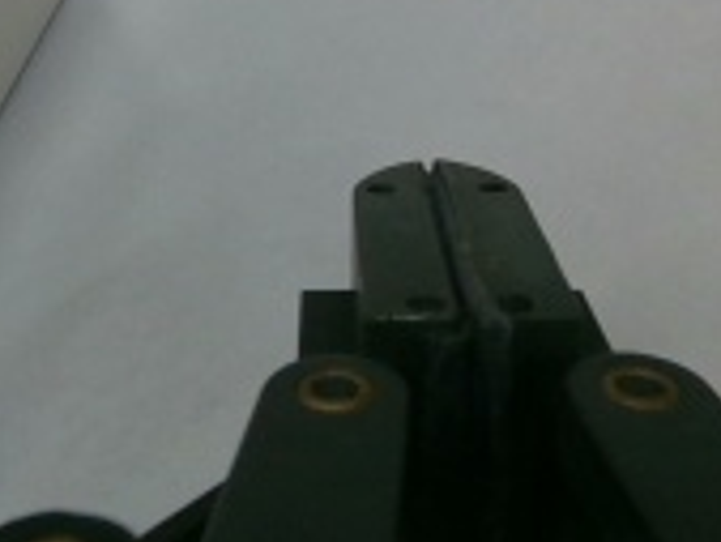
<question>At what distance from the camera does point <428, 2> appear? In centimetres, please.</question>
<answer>17.7 cm</answer>
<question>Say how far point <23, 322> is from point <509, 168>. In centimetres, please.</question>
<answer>9.1 cm</answer>
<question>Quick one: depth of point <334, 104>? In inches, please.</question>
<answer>6.8 in</answer>
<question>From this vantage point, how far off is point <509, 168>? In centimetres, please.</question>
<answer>16.7 cm</answer>
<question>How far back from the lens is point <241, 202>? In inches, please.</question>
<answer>6.6 in</answer>
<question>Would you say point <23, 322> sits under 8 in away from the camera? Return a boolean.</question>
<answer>true</answer>
